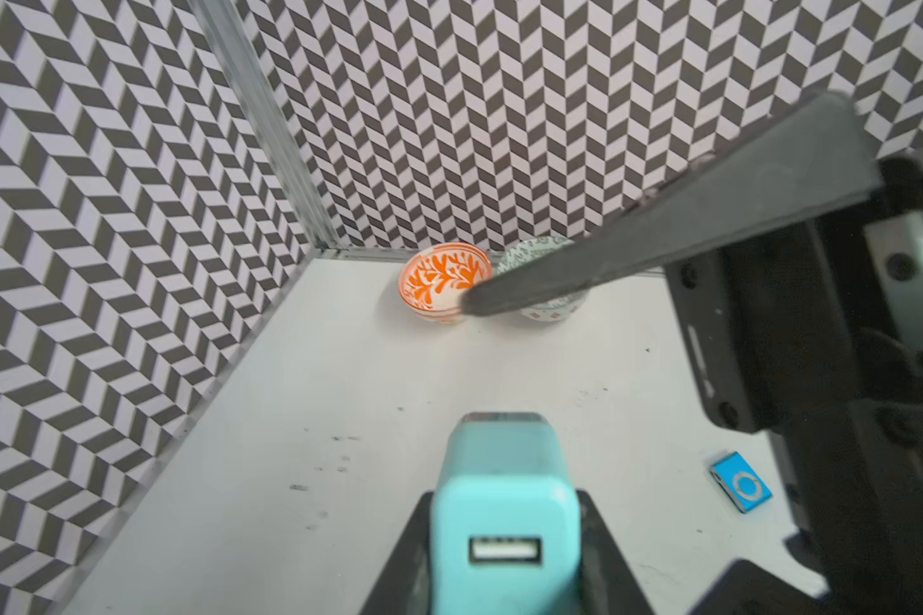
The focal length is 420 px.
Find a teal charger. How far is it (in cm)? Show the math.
Pixel: (504, 513)
Edge pixels: (431, 513), (580, 513)
Size in pixels = 580 - 431 = 149 px
Physical size ≈ 2.6 cm
Depth = focal length · physical size / size in pixels = 420 · 2.6 / 149 = 7.3 cm
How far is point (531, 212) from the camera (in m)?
0.612
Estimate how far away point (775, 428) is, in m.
0.119
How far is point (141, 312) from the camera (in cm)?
44.9
